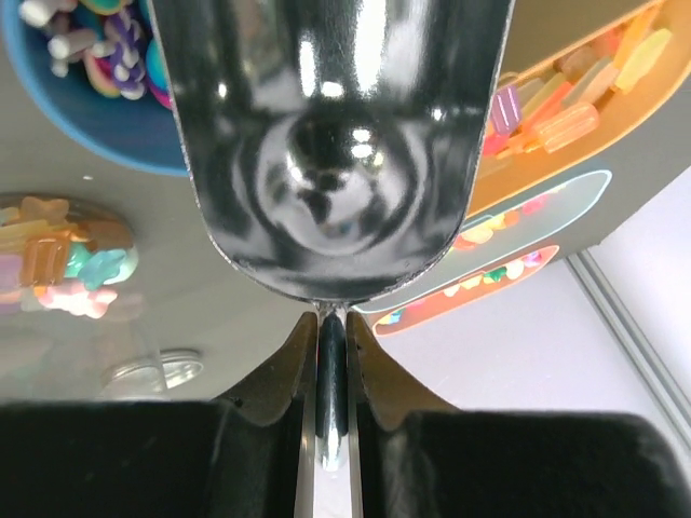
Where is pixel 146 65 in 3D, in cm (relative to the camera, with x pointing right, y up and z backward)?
(-5.9, 5.8, -12.4)

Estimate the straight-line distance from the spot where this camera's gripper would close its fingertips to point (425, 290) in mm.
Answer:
211

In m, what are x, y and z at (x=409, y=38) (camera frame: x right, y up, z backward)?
(0.010, 0.036, -0.068)

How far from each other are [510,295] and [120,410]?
0.737 meters

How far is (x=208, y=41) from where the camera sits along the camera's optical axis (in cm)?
6.9

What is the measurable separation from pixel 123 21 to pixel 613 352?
0.765m

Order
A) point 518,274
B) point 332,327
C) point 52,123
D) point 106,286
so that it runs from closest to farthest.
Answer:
point 332,327 → point 52,123 → point 106,286 → point 518,274

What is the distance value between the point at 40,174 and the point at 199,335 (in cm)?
23.3

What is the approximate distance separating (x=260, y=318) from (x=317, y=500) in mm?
376

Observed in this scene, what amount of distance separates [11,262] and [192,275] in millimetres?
115

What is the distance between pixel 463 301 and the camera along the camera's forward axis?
17.99 inches

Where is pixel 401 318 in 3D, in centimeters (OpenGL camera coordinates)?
(6.0, -6.0, -45.3)

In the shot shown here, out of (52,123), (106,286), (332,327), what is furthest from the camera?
(106,286)

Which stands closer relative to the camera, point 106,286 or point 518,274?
point 106,286

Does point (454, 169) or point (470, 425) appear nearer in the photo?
point (470, 425)

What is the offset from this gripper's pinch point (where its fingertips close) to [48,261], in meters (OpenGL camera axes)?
(-0.113, 0.021, -0.016)

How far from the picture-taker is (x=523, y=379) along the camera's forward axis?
0.661 m

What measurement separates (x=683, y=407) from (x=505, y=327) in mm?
268

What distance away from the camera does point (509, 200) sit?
0.804 ft

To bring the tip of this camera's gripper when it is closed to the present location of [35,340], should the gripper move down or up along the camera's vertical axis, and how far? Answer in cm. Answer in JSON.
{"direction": "down", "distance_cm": 3.0}

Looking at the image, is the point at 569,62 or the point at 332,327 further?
the point at 569,62

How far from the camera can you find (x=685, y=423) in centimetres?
60.7

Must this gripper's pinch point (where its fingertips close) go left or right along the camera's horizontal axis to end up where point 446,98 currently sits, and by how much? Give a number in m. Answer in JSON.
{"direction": "right", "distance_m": 0.022}

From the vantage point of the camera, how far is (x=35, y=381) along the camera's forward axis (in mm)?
324

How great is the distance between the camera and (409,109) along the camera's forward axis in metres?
0.076

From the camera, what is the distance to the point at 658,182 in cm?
48.7

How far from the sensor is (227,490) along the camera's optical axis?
40 millimetres
